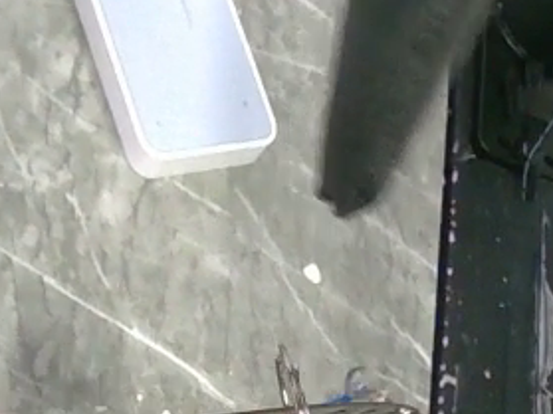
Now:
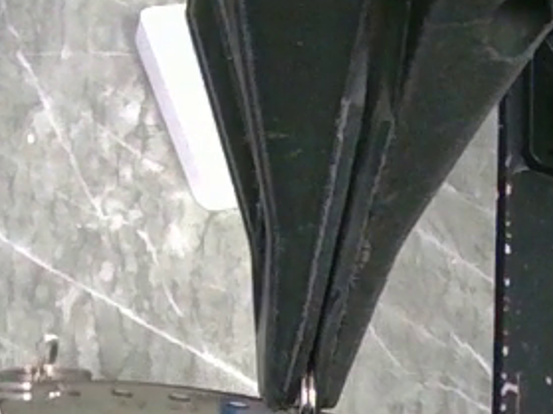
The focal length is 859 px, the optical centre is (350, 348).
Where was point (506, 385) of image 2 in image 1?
[445, 377]
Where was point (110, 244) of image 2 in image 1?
[34, 207]
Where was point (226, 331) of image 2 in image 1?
[158, 307]
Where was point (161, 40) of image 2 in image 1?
out of view
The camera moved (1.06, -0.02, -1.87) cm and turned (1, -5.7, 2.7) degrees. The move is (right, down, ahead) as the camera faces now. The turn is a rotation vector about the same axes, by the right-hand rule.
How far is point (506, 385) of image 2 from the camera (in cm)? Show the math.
Same point in image 1: (445, 377)
Lens distortion: small
With the camera's turn undone = (445, 377) rotated by (-1, 5.7, -2.7) degrees = (534, 386)
Parallax in x = 534 - 506 = 28 px
Pixels from centre = 534 - 350 = 184 px
Depth = (focal length * move right - pixels from centre * move ahead) / parallax = (859 * 1.06 - 184 * (-1.87)) / 28 = (910.54 - (-344.08)) / 28 = 1254.62 / 28 = 44.8 cm
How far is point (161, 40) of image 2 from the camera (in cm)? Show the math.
Same point in image 1: out of view, so can't triangulate
Estimated depth: about 42.1 cm
